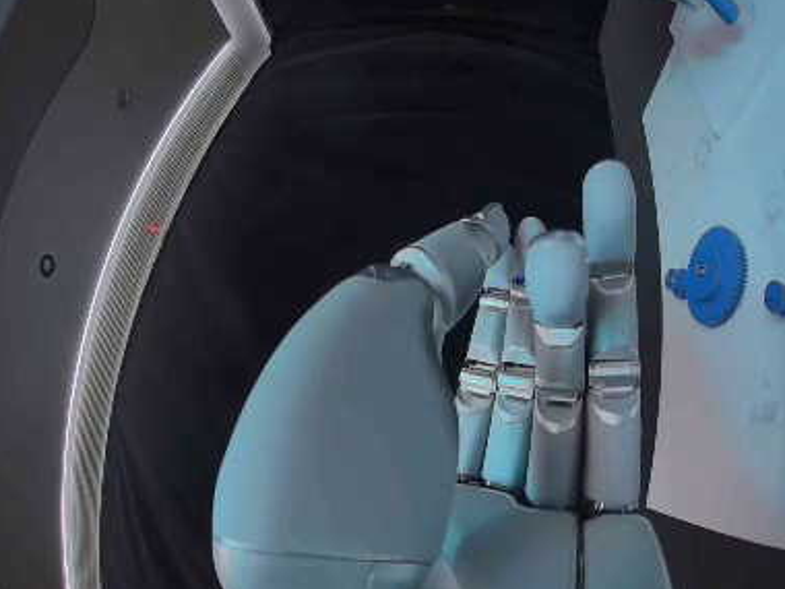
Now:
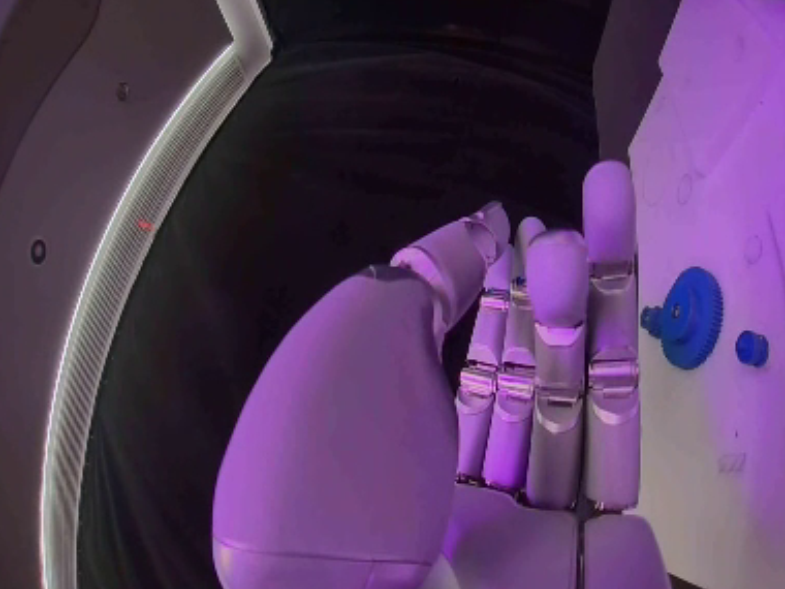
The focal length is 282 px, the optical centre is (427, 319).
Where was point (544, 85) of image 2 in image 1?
[549, 60]
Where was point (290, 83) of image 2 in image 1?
[291, 75]
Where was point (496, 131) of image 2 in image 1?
[504, 108]
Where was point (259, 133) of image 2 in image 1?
[262, 127]
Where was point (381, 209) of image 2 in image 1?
[391, 193]
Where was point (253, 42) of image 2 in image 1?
[251, 38]
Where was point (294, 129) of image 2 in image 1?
[298, 120]
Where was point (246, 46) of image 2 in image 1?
[244, 42]
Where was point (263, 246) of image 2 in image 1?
[273, 239]
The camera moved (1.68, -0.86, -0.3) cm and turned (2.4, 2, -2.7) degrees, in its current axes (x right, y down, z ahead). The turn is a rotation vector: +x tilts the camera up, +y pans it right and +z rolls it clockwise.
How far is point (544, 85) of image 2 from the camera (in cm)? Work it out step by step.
Same point in image 1: (549, 60)
Lens distortion: too large to triangulate
Estimated depth ≈ 83.0 cm
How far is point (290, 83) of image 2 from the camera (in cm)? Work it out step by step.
Same point in image 1: (291, 75)
Lens distortion: too large to triangulate
Estimated depth ≈ 115.8 cm
